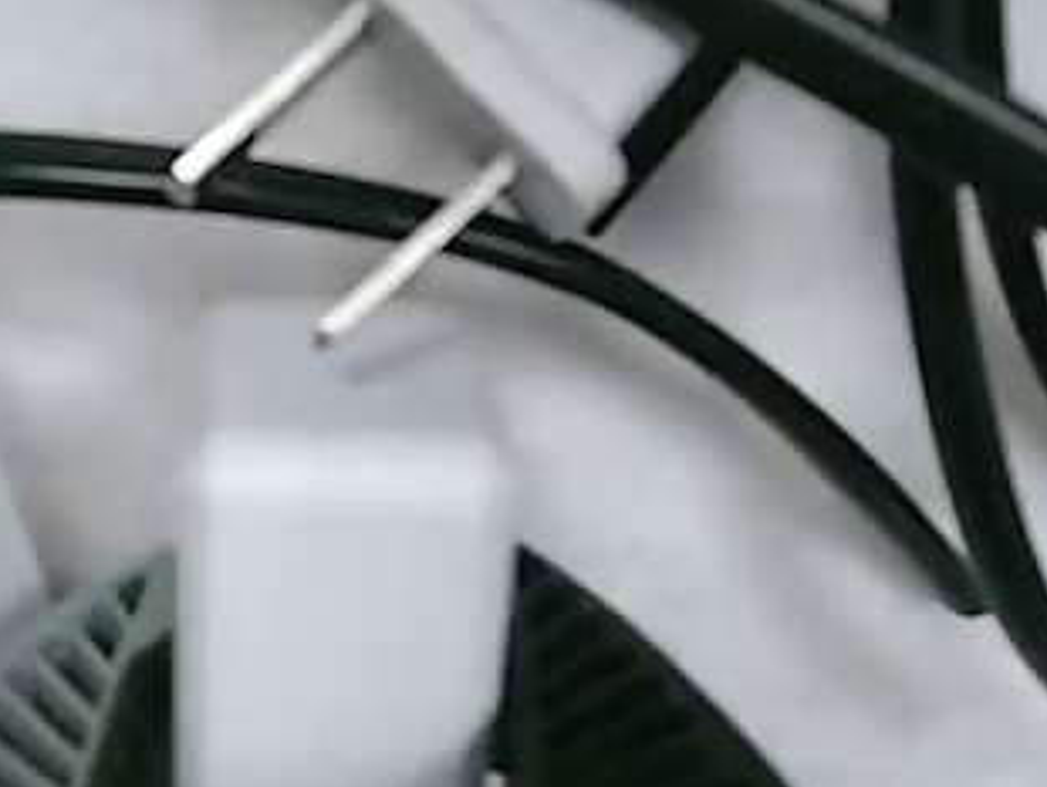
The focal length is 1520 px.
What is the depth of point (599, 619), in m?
0.111
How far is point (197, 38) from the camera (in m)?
0.113
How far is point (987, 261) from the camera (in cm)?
11.5
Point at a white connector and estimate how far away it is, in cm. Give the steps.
Location: (349, 528)
Endpoints: (176, 671), (497, 681)
Size in the image = √((497 − 176)² + (681 − 671)²) = 321 px
Physical size ≈ 2.1 cm
Depth = focal length × physical size / size in the image = 1520 × 2.1 / 321 = 9.9 cm
